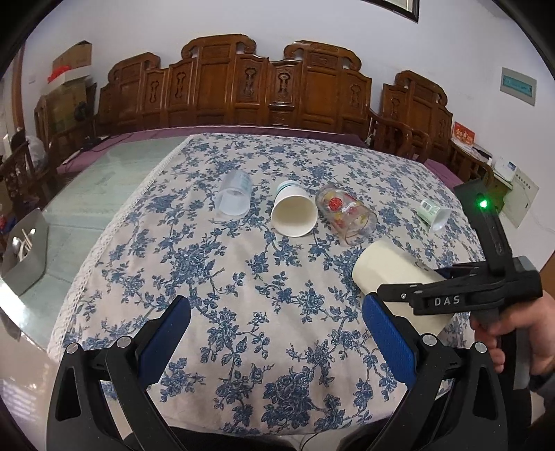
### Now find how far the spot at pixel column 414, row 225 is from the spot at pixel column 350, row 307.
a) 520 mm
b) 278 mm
b

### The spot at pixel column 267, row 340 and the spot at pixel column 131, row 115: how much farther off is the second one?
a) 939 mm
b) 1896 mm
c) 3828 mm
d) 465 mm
a

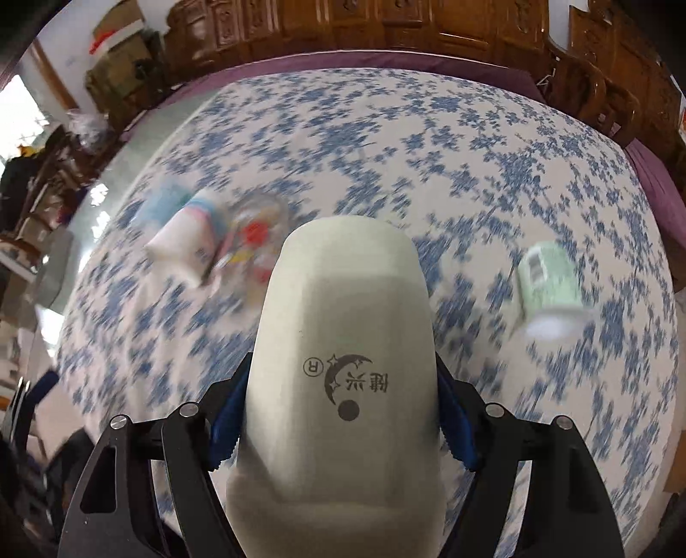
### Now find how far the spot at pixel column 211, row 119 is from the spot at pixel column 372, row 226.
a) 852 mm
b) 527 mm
b

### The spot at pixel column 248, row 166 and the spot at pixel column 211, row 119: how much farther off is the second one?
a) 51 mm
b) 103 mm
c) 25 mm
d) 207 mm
b

